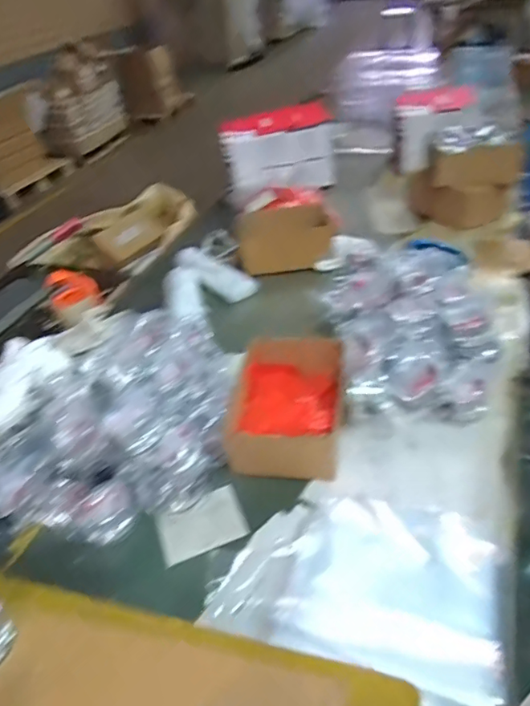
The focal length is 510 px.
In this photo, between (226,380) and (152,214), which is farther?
(152,214)

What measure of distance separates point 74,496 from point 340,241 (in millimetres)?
724

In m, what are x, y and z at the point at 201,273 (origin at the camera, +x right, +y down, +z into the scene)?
(-0.130, -0.162, 1.044)

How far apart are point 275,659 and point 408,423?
37.0 centimetres

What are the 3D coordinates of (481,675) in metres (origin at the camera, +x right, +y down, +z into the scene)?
(0.203, 0.303, 0.482)

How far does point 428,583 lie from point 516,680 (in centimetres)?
11.6

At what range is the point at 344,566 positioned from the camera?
23.83 inches

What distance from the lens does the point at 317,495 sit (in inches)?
26.74

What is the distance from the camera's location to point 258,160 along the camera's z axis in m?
1.355

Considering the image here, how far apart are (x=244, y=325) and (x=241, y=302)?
49 millimetres

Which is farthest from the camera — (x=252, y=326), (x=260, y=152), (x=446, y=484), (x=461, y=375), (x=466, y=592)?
(x=260, y=152)

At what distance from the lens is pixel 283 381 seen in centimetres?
79.5

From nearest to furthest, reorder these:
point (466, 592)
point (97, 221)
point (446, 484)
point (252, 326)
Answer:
1. point (466, 592)
2. point (446, 484)
3. point (252, 326)
4. point (97, 221)

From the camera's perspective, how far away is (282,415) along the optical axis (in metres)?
0.777

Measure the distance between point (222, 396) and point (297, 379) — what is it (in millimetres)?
126

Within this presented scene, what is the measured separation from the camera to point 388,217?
132.4 cm

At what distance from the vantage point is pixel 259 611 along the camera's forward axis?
0.566 m

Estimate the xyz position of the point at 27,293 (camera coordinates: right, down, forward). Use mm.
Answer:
(-683, -172, 1478)

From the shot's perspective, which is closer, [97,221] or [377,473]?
[377,473]

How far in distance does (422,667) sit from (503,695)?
7.1 centimetres

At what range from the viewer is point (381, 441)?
726mm

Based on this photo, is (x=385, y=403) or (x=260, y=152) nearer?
(x=385, y=403)

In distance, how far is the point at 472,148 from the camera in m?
1.098
